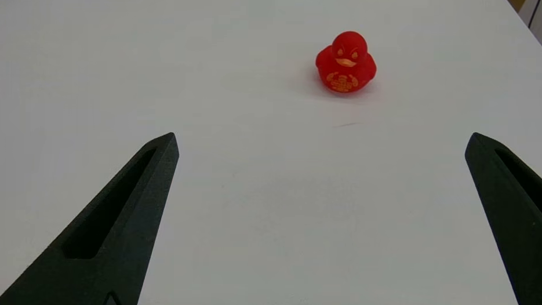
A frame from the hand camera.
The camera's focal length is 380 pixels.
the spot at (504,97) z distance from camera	38.5cm
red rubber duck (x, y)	(345,62)
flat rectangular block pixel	not in the image
